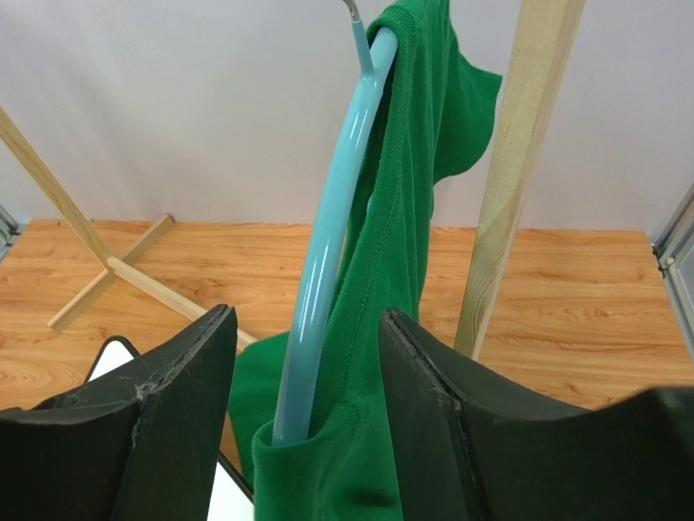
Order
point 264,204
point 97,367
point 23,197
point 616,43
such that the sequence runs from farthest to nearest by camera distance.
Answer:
point 23,197 → point 264,204 → point 616,43 → point 97,367

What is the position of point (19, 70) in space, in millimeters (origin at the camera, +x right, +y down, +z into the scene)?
(-467, -272, 619)

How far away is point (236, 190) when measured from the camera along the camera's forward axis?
76.6 centimetres

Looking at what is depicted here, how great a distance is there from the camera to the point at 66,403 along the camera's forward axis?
6.7cm

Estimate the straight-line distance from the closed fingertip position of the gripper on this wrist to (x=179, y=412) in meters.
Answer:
0.066

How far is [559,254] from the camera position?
72.8 cm

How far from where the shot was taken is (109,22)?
1.811ft

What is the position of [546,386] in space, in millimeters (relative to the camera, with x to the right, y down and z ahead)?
(247, 157, 604)

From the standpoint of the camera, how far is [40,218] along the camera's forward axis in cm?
89.3

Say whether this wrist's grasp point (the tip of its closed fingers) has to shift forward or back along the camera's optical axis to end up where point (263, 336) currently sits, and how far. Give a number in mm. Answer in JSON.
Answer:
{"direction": "forward", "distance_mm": 532}

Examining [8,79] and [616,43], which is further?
[8,79]

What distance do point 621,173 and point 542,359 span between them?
275mm

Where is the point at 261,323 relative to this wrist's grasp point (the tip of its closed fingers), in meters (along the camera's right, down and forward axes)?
(-0.116, 0.079, 0.546)

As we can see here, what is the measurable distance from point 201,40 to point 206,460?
57.5 cm

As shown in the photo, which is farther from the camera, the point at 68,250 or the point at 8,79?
the point at 68,250

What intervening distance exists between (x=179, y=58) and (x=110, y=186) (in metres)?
0.315

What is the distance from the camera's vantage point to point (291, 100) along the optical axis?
61.8 centimetres

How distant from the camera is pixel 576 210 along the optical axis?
723 mm

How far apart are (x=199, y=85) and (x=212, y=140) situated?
0.091 metres

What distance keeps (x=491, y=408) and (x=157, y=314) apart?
73.2 centimetres

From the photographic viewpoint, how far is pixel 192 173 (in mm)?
746

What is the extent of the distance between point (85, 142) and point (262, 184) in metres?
0.294

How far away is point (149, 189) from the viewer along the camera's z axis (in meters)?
0.789

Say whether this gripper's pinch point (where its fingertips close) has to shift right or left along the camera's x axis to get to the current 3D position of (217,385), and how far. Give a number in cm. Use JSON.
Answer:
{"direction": "left", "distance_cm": 2.0}

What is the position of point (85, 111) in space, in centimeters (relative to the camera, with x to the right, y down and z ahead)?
(-39.3, -22.5, 66.3)

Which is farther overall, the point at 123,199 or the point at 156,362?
the point at 123,199

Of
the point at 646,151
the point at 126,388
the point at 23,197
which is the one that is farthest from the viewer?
the point at 23,197
